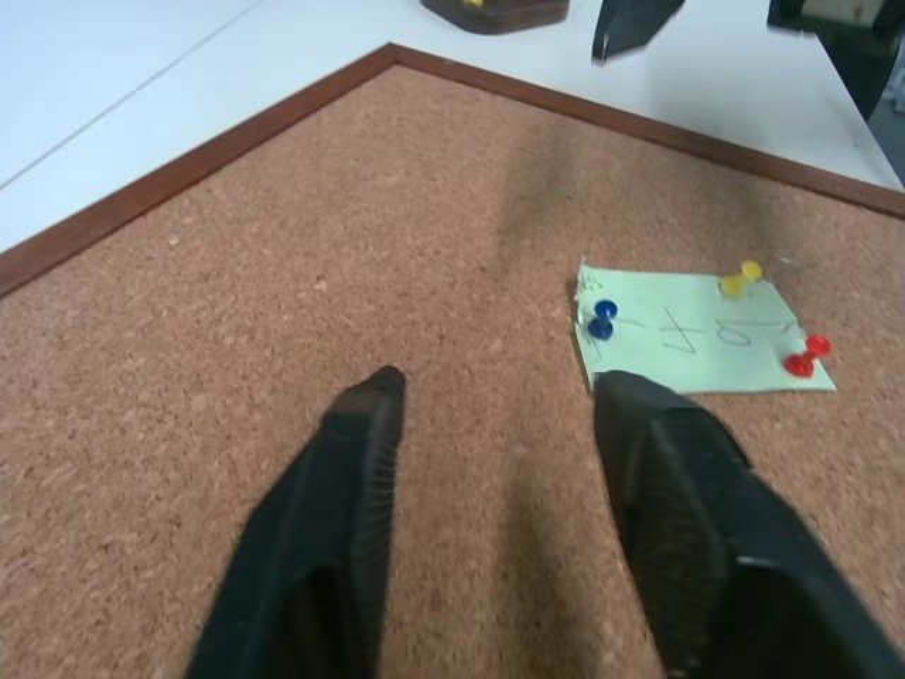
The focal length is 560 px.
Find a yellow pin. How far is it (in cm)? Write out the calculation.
Position in the image: (738, 282)
Edge pixels: (724, 293), (758, 263)
Size in the image = √((758 − 724)² + (293 − 263)²) = 45 px
Physical size ≈ 1.4 cm
Depth = focal length × physical size / size in the image = 560 × 1.4 / 45 = 17.4 cm
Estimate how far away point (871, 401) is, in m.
0.16
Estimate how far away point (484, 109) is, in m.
0.27
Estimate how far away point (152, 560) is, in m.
0.12
